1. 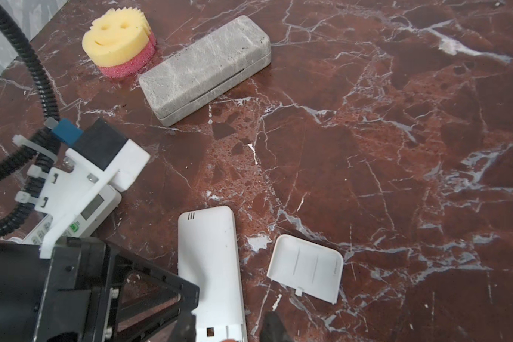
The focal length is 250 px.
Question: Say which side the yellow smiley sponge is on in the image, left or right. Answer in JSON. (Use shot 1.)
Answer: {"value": "left"}

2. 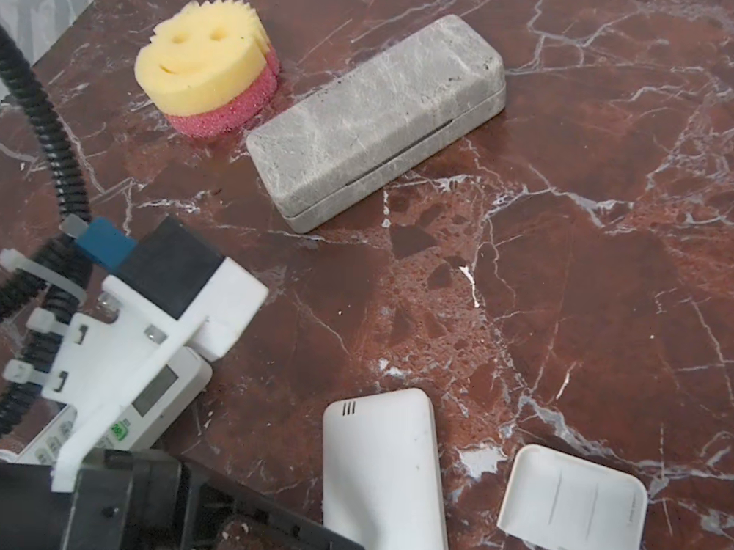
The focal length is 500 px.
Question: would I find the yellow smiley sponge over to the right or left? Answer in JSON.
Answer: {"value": "left"}

